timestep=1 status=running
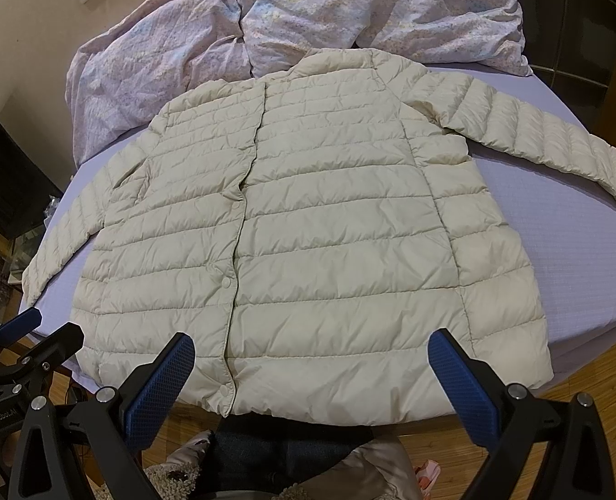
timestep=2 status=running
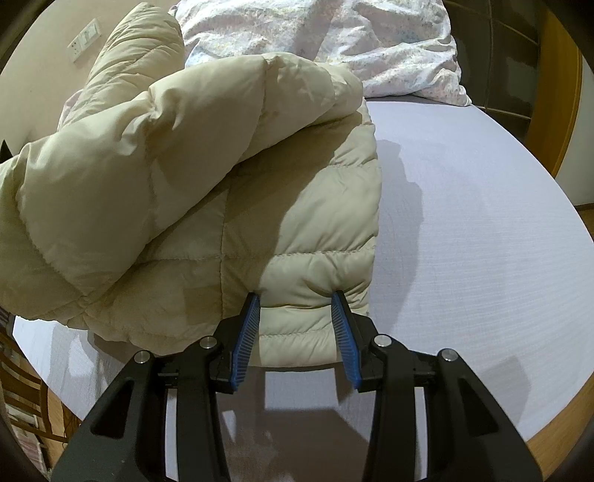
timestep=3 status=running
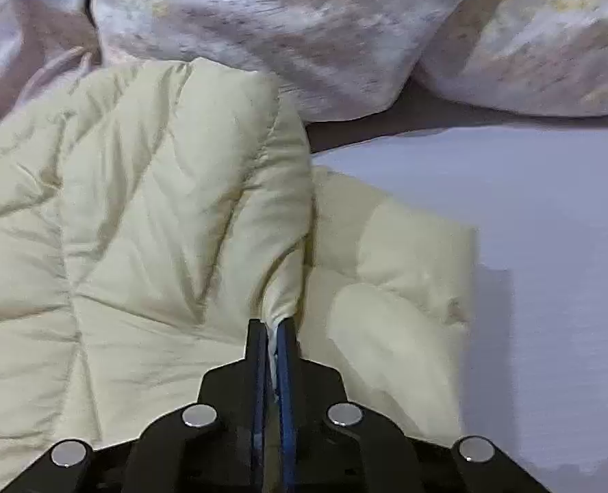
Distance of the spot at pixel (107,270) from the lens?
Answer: In camera coordinates, the spot at pixel (107,270) has a depth of 12.4 centimeters.
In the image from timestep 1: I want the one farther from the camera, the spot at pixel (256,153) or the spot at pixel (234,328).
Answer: Of the spot at pixel (256,153) and the spot at pixel (234,328), the more remote from the camera is the spot at pixel (256,153).
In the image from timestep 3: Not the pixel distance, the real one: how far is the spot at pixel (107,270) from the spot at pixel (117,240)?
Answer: Measured point to point, the spot at pixel (107,270) and the spot at pixel (117,240) are 1.0 centimeters apart.
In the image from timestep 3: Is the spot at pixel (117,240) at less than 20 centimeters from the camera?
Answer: Yep
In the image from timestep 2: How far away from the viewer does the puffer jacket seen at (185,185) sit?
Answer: The picture puts the puffer jacket seen at (185,185) at a depth of 8.8 centimeters.
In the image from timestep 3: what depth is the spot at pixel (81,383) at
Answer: In camera coordinates, the spot at pixel (81,383) has a depth of 11.0 centimeters.
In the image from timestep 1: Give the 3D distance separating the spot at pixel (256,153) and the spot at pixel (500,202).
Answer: Measured in 3D, the distance from the spot at pixel (256,153) to the spot at pixel (500,202) is 29.8 centimeters.
